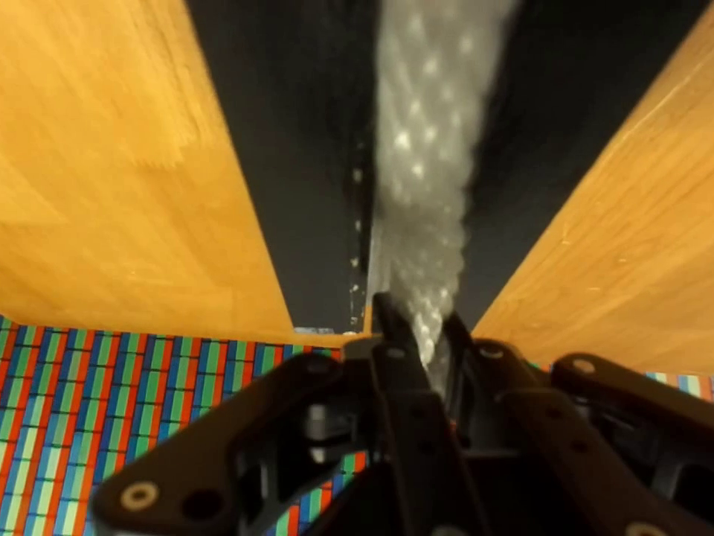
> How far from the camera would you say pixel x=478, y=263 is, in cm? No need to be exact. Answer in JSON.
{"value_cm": 15}
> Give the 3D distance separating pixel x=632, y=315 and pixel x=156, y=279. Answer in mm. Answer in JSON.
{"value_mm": 302}
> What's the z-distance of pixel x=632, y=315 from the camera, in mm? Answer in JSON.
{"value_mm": 354}
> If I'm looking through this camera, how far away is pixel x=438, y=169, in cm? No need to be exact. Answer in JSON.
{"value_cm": 11}
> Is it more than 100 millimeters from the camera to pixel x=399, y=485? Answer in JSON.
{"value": false}
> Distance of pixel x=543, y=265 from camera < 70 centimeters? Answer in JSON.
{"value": true}
